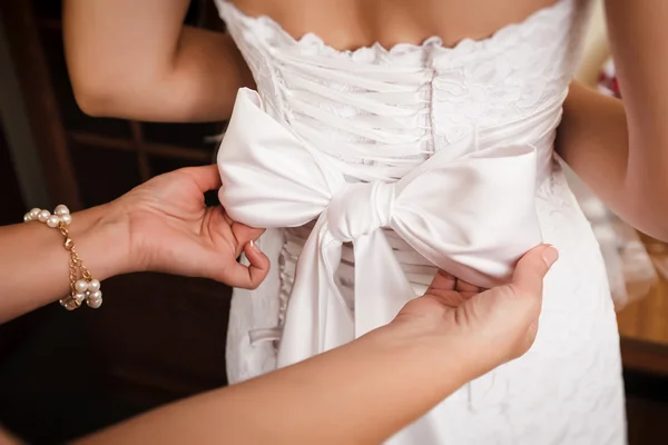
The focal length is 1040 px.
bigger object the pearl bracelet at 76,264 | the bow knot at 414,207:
bow knot
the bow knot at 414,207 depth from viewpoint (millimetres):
683
